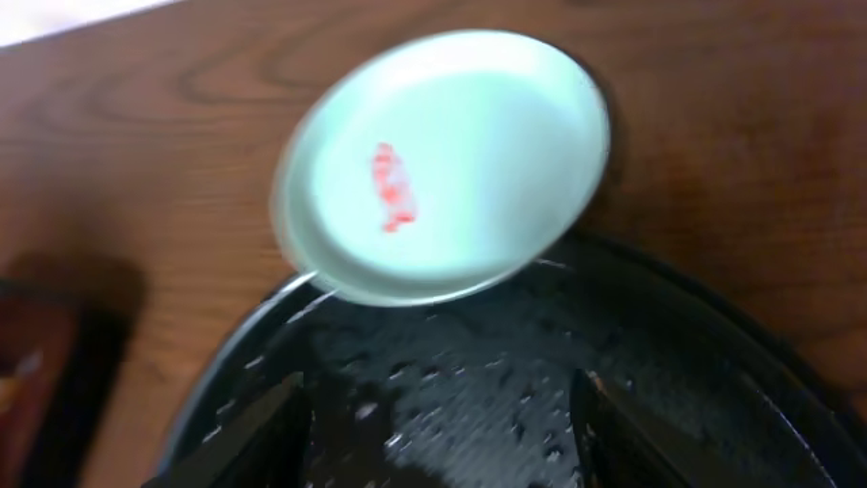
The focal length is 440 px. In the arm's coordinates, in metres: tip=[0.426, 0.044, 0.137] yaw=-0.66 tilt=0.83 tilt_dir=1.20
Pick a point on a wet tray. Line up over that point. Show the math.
Wet tray: pixel (515, 393)
Spot straight below the gripper: (514, 406)
Gap right in the image ≈ 0.001 m
Gap up in the image ≈ 0.006 m
Image right, in the arm's axes = (cos(yaw), sin(yaw)) = (cos(-0.66), sin(-0.66)) = (0.790, -0.613)
Image up, in the arm's axes = (-sin(yaw), cos(yaw)) = (0.613, 0.790)
Move = gap right * image right + gap up * image up = 0.001 * (0.790, -0.613) + 0.006 * (0.613, 0.790) = (0.004, 0.004) m
Goal = tip + move = (0.426, 0.044) + (0.004, 0.004) = (0.430, 0.048) m
Distance to move = sqrt(0.004^2 + 0.004^2) = 0.006 m
Lined up before the move (within 0.02 m)? 0.006 < 0.02, so yes
